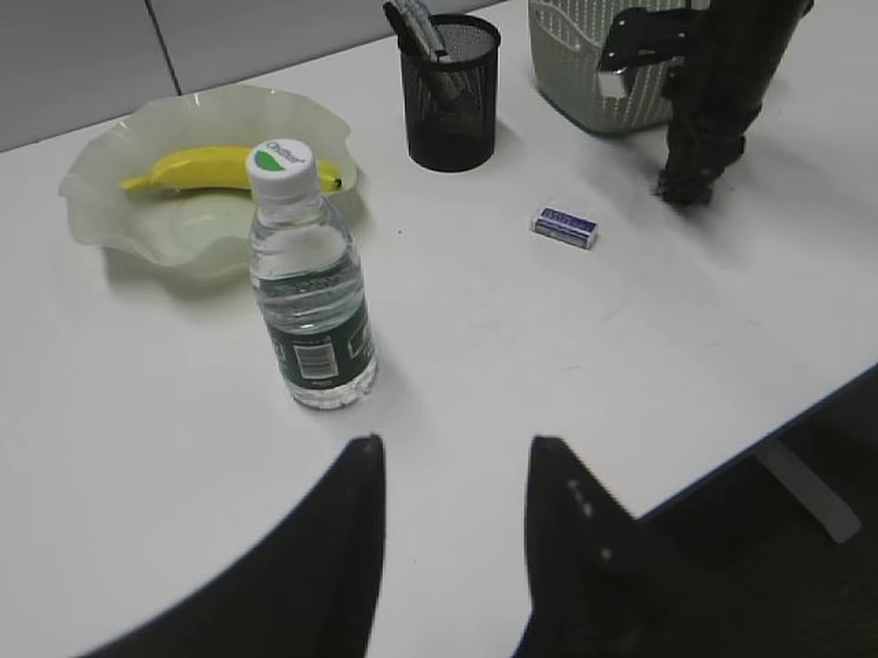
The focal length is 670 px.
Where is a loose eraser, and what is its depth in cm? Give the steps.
Pixel: (565, 225)
Opposite edges: (534, 217), (595, 237)
Apparent span = √((595 − 534)² + (237 − 217)²) = 64 px
Actual span ≈ 4.9 cm
Distance = focal length × actual span ÷ apparent span = 670 × 4.9 ÷ 64 = 51.3 cm
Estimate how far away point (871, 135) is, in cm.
59.5
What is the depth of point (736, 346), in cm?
44.3
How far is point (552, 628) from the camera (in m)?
0.098
